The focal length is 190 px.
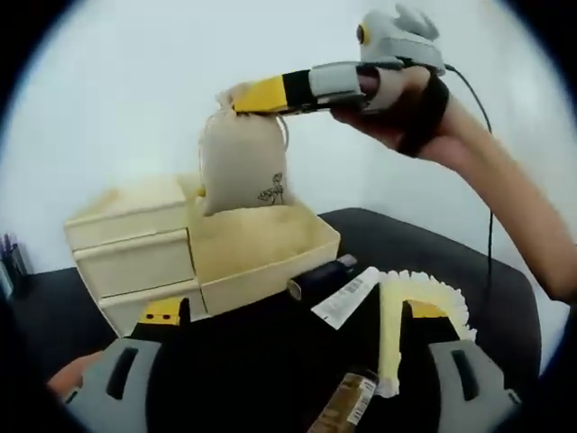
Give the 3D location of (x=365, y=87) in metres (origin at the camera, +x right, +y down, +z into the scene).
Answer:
(0.046, -0.083, 0.095)

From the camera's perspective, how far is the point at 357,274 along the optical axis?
295mm

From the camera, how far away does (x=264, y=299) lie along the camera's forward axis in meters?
0.238

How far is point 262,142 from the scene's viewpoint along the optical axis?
0.146 m

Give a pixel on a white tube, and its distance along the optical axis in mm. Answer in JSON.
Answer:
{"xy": [347, 299], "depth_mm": 225}

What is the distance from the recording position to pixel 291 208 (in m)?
0.361

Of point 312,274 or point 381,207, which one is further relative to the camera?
point 381,207

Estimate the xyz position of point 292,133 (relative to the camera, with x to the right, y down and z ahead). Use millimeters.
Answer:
(0, -210, 445)

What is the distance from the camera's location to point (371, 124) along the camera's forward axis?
148 millimetres

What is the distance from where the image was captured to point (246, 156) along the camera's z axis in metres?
0.144

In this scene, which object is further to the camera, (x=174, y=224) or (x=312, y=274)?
(x=312, y=274)

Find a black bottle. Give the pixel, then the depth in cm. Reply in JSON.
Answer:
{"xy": [322, 275], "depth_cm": 25.4}

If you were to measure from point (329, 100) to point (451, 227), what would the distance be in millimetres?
552

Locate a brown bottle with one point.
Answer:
(347, 406)

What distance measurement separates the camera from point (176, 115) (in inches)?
10.81

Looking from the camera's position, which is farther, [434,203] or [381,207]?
[381,207]

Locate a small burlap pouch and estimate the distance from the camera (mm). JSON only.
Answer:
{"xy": [239, 162], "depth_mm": 143}

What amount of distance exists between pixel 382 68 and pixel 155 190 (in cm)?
25.2

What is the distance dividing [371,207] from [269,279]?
533 mm

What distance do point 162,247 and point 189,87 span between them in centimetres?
31.8

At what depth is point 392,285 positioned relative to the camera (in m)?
0.236
